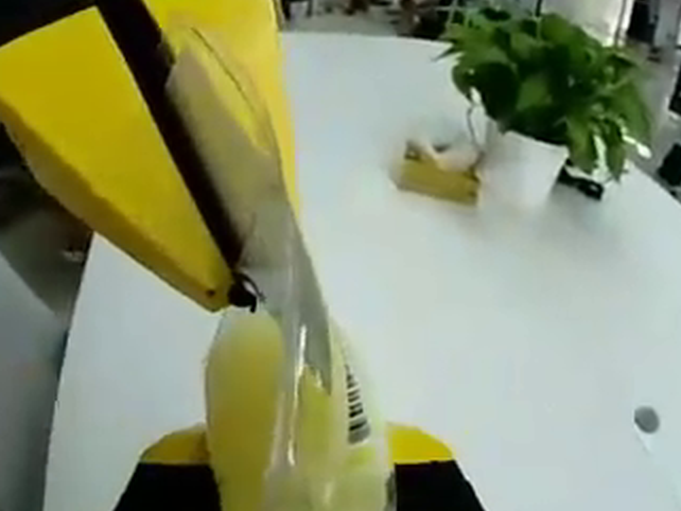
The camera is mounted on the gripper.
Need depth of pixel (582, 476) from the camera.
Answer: About 35.2 cm.
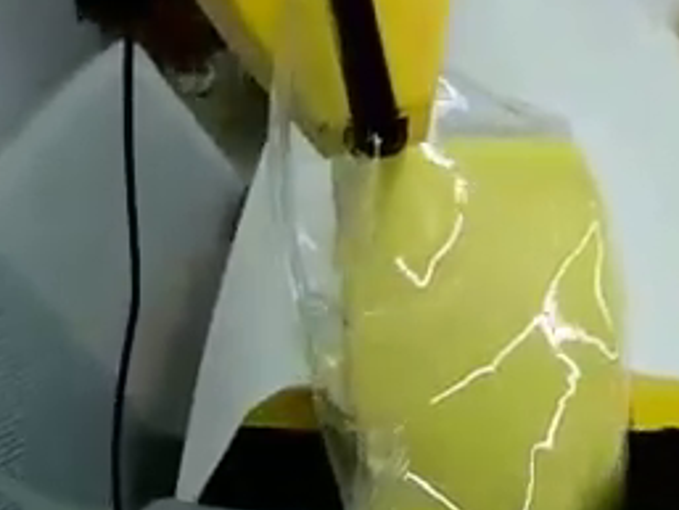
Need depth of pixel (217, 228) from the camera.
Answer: About 45.7 cm.
